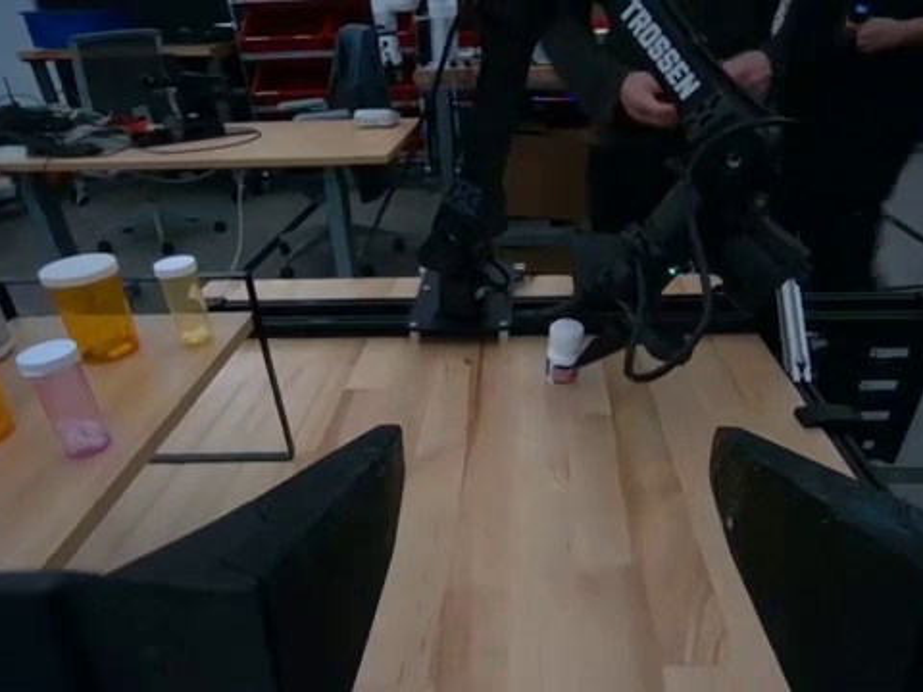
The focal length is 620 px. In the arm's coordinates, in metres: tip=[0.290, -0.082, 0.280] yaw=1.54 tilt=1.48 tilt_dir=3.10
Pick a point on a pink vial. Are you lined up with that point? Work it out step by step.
Pink vial: at (49, 364)
Spot straight below the gripper: below the picture
Error right in the picture ≈ -0.245 m
Error up in the picture ≈ 0.192 m
Picture right, in the arm's axes = (cos(yaw), sin(yaw)) = (cos(1.54), sin(1.54)) = (0.031, 1.000)
Picture up, in the arm's axes = (-sin(yaw), cos(yaw)) = (-1.000, 0.031)
Move = error right · picture right + error up · picture up = -0.245 · (0.031, 1.000) + 0.192 · (-1.000, 0.031) = (-0.200, -0.239) m
Target = tip + move = (0.290, -0.082) + (-0.200, -0.239) = (0.090, -0.321) m
Length of the move = √((-0.200)² + (-0.239)²) = 0.312 m
Lined up (within 0.02 m)? 0.312 ≥ 0.02, so no
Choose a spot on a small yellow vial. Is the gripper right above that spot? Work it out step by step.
Small yellow vial: at (81, 279)
Spot straight below the gripper: below the picture
Error right in the picture ≈ -0.293 m
Error up in the picture ≈ 0.299 m
Picture right, in the arm's axes = (cos(yaw), sin(yaw)) = (cos(1.54), sin(1.54)) = (0.031, 1.000)
Picture up, in the arm's axes = (-sin(yaw), cos(yaw)) = (-1.000, 0.031)
Move = error right · picture right + error up · picture up = -0.293 · (0.031, 1.000) + 0.299 · (-1.000, 0.031) = (-0.308, -0.284) m
Target = tip + move = (0.290, -0.082) + (-0.308, -0.284) = (-0.018, -0.366) m
Length of the move = √((-0.308)² + (-0.284)²) = 0.419 m
Lined up (within 0.02 m)? 0.419 ≥ 0.02, so no
